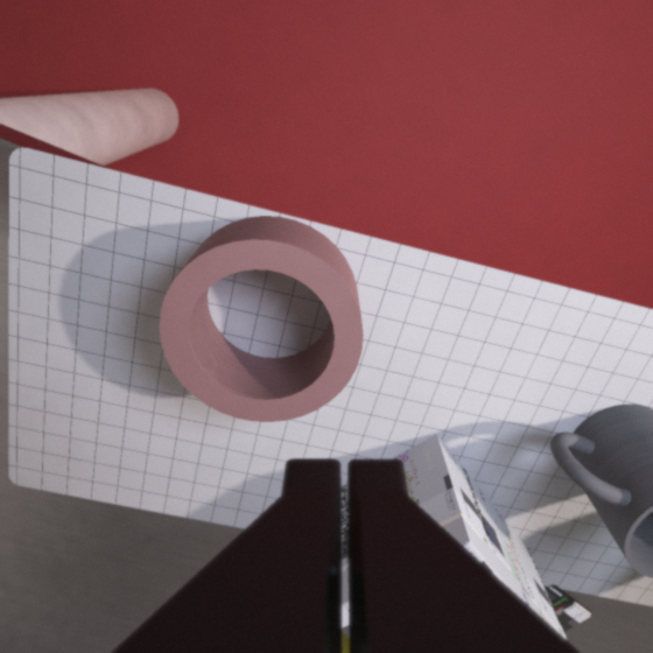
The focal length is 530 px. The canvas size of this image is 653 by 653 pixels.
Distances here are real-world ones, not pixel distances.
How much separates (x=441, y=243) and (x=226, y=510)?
772 mm

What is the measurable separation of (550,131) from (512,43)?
16.5 centimetres

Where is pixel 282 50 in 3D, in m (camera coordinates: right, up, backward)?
(-0.074, 0.467, -0.890)

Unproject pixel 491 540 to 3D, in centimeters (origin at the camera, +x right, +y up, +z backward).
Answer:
(10.0, -12.9, -31.8)

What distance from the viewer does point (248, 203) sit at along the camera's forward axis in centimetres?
100.1

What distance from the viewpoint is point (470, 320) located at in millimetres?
323

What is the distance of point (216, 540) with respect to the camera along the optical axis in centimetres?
40.3

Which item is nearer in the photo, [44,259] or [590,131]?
[44,259]

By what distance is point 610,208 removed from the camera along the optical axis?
1.005 metres

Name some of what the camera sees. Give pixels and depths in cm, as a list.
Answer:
- mug [620, 464]: 31.2 cm

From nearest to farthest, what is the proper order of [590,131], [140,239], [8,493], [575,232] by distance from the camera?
[140,239] → [8,493] → [590,131] → [575,232]

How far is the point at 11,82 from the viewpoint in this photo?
2.991 ft

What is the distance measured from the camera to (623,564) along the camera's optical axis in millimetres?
414

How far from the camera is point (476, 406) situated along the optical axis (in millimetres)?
350

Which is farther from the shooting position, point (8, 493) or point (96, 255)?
point (8, 493)

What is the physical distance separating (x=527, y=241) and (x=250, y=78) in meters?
0.602

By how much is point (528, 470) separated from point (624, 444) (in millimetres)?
72

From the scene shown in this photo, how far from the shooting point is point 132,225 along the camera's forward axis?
0.297 meters
